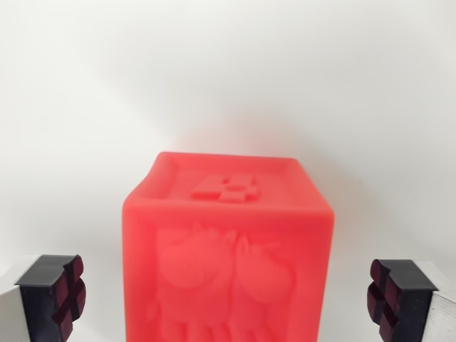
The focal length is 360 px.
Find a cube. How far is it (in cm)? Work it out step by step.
Pixel: (226, 234)
Edges: (122, 247), (330, 247)
Size in the image = 330 - 122 = 208 px
Actual size: about 5.3 cm
Distance = focal length * actual size / size in the image = 360 * 5.3 / 208 = 9.2 cm
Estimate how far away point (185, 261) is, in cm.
9.3
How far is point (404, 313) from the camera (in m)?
0.091
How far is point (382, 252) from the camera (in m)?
0.151
